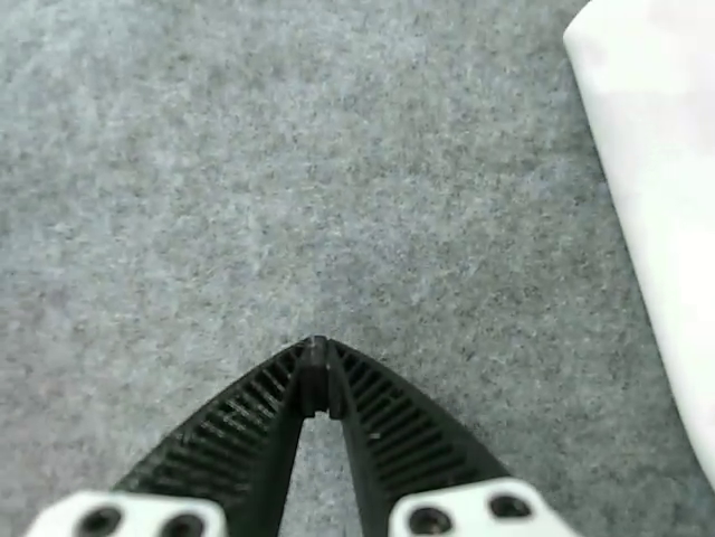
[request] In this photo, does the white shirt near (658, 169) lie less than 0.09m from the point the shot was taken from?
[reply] No.
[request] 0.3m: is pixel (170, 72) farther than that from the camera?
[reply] No.
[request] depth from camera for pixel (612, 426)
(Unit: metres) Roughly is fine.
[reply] 0.13
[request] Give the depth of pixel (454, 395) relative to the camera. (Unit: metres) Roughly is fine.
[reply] 0.14
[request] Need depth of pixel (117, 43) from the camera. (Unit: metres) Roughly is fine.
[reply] 0.15
